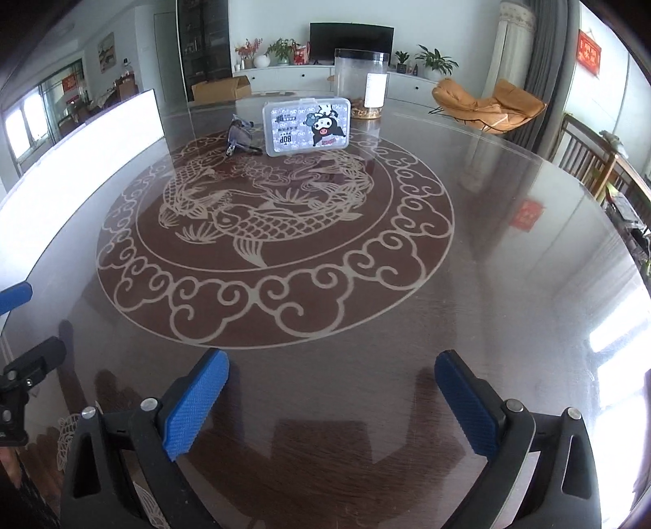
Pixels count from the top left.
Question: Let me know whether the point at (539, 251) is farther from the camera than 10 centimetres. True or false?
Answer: True

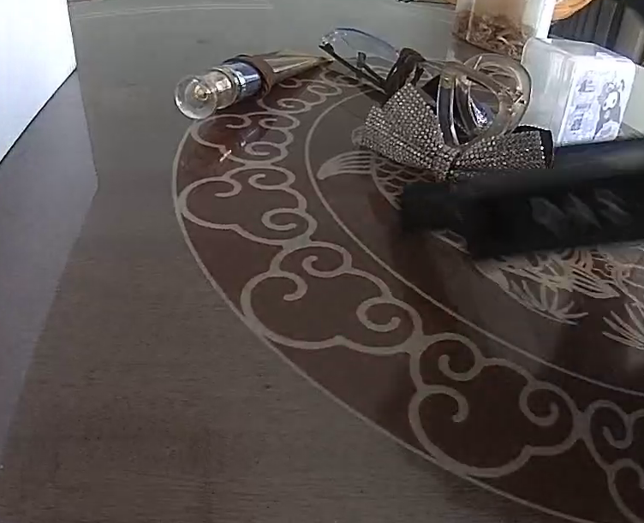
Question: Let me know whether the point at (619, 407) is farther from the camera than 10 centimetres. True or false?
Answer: True

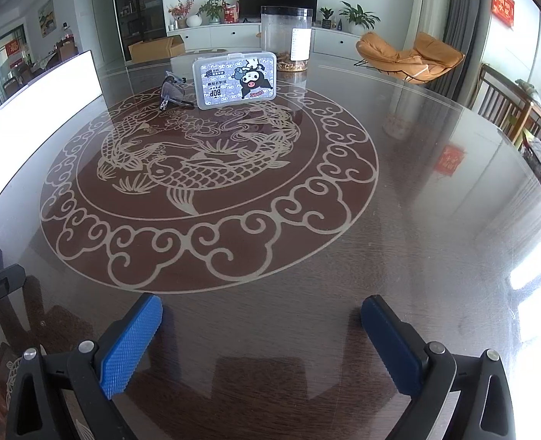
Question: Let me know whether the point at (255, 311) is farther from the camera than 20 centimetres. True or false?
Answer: False

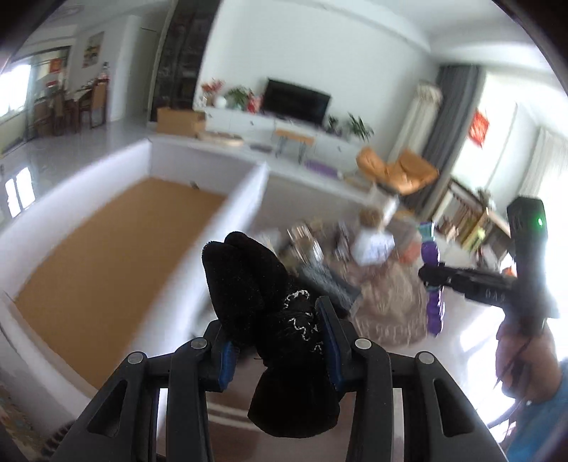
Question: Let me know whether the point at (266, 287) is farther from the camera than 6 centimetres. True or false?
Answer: True

